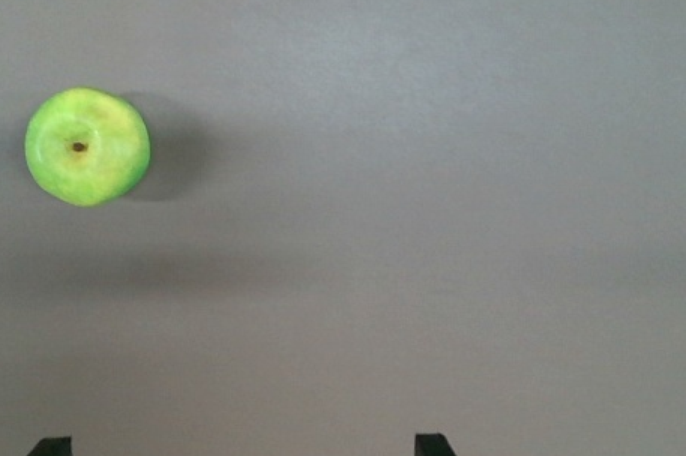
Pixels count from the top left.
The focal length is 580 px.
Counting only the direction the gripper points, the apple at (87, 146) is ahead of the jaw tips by 225 mm.
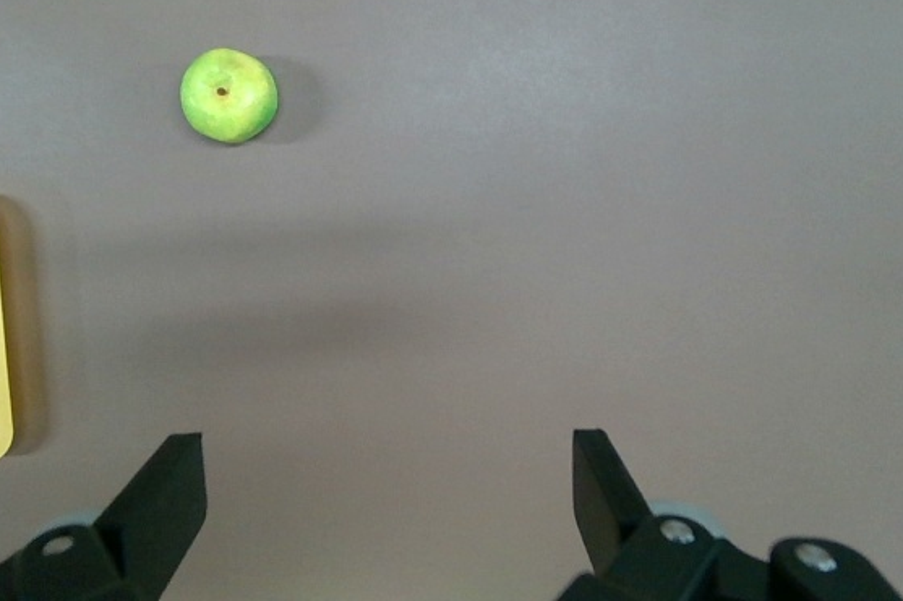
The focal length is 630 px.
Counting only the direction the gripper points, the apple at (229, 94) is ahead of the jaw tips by 381 mm.
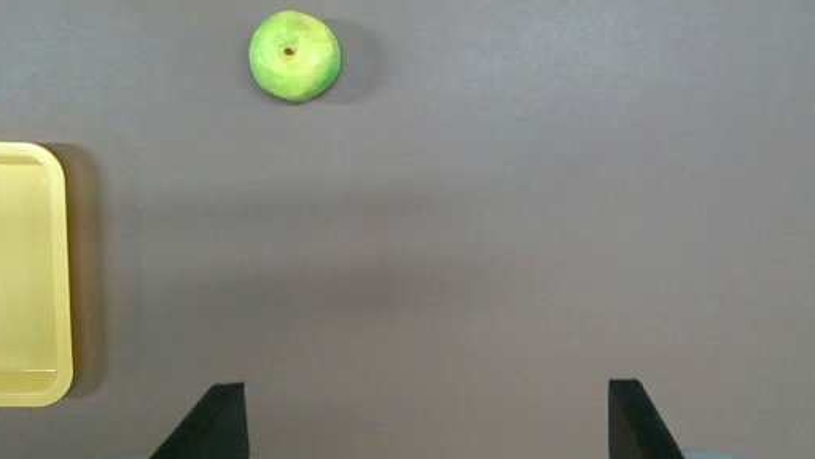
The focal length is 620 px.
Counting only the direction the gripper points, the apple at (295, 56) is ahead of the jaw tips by 395 mm.
